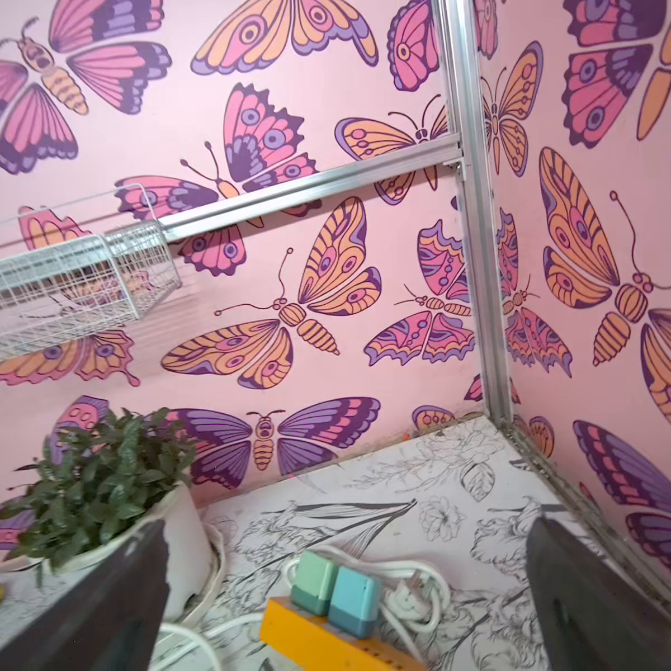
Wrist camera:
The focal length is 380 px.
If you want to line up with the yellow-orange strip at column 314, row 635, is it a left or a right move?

left

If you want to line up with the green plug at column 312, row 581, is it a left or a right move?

left

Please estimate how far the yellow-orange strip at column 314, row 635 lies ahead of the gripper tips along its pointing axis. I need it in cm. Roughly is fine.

13

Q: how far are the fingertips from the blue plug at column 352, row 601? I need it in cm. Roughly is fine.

33

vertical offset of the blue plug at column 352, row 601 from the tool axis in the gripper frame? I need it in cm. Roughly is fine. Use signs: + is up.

-29

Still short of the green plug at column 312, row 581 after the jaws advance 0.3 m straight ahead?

No.

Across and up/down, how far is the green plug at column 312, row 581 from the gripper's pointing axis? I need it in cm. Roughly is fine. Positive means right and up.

(-4, -30)

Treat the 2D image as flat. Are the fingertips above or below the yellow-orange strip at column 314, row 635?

Above.

